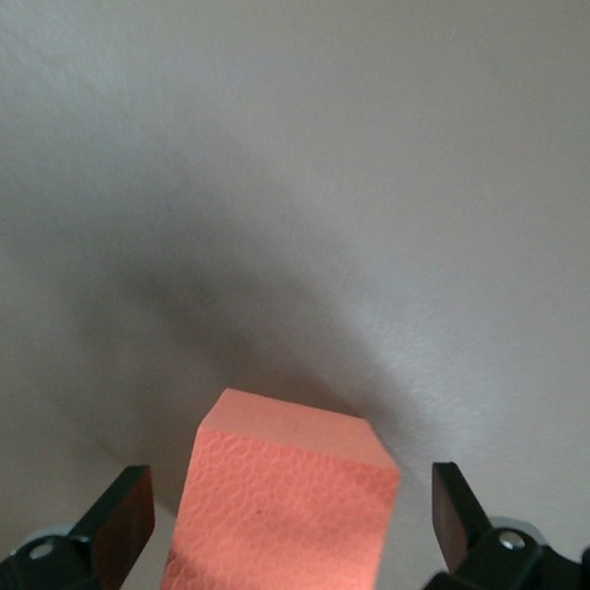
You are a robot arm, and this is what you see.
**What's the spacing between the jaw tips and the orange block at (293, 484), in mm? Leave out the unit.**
30

